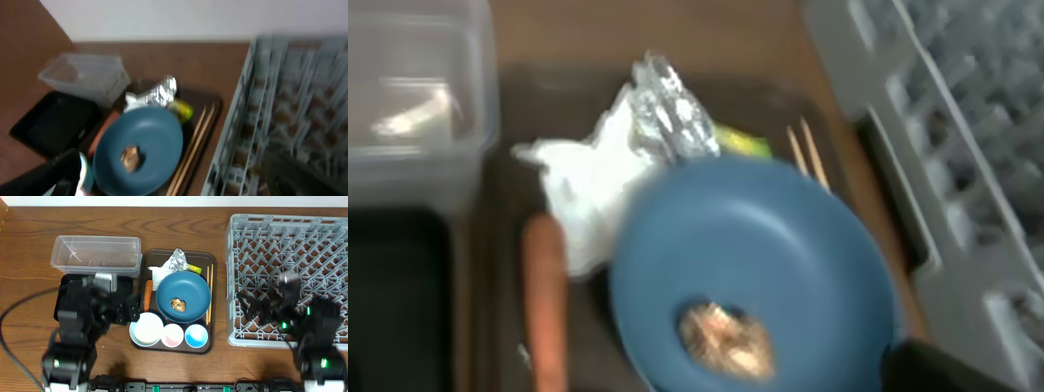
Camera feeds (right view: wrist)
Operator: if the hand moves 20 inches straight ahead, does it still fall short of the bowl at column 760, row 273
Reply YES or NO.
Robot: NO
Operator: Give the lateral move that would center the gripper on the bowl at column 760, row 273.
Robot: right 3.9 inches
